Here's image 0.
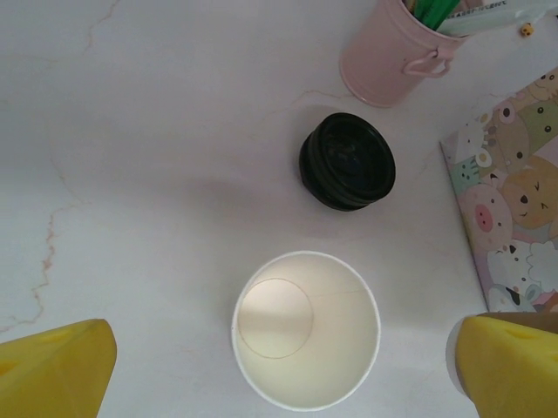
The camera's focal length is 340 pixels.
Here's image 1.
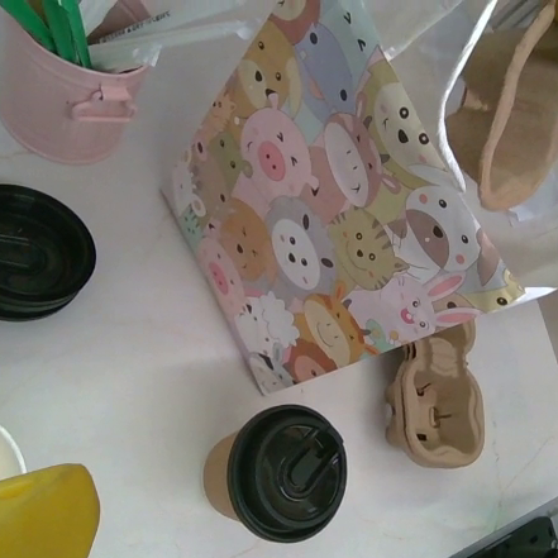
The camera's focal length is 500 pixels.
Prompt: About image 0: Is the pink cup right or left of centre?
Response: right

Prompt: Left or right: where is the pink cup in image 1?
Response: left

